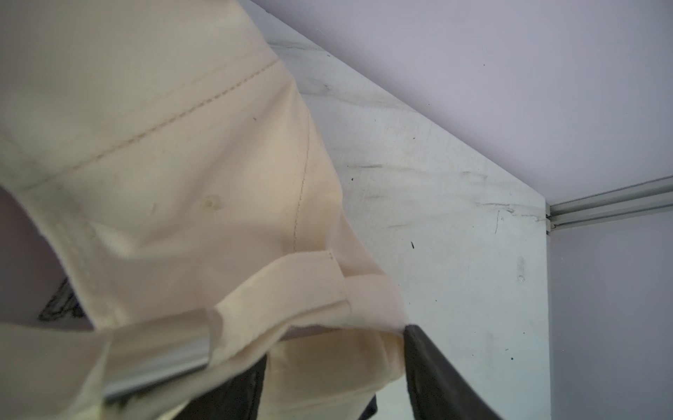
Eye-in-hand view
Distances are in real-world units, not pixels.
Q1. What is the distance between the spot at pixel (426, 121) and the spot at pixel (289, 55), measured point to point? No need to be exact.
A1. 20 centimeters

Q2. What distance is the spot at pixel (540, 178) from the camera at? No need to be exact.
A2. 39 centimeters

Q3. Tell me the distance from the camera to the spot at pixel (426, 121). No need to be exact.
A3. 33 centimeters

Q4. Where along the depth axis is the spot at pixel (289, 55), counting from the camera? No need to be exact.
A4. 28 centimeters

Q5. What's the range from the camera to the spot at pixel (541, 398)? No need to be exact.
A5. 29 centimeters

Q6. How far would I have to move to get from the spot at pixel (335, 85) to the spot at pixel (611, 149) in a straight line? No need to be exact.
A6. 37 centimeters

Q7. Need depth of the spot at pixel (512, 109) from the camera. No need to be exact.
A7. 31 centimeters

